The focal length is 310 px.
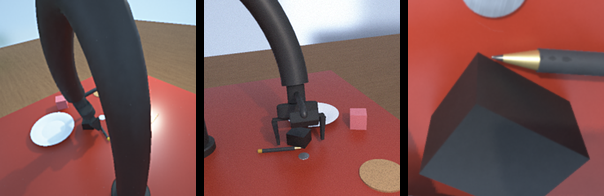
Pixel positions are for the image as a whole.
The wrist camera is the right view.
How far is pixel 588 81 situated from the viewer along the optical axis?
0.451 feet

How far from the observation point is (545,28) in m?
0.12

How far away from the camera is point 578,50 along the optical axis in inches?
4.88

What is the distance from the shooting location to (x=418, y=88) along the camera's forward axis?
0.14m

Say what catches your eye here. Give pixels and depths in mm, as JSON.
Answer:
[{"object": "block", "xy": [502, 138], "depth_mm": 111}]
